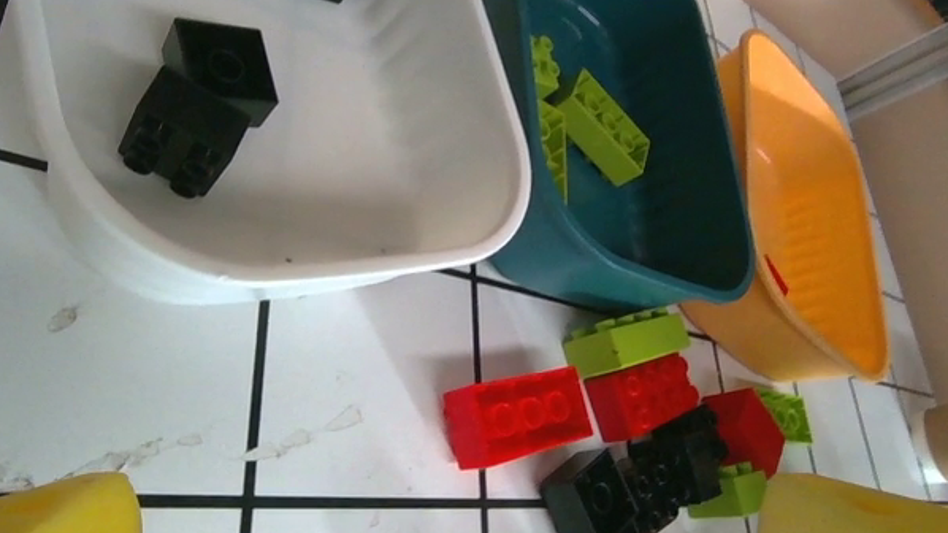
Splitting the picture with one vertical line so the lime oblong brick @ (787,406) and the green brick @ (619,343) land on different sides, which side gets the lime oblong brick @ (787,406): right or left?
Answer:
right
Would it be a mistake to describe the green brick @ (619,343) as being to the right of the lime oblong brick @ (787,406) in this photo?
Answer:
yes
